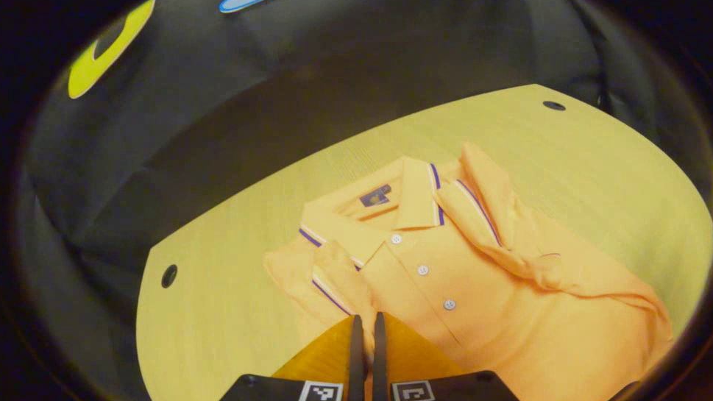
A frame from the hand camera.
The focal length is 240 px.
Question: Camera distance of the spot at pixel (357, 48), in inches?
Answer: 12.9 in.

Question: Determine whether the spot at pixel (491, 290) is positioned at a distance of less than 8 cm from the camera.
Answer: No.

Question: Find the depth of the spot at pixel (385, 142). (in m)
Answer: 0.400 m.

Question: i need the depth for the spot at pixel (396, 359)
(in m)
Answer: 0.082 m.

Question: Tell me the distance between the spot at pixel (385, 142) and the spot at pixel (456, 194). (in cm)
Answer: 21.2 cm.

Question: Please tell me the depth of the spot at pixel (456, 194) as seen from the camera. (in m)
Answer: 0.227 m.

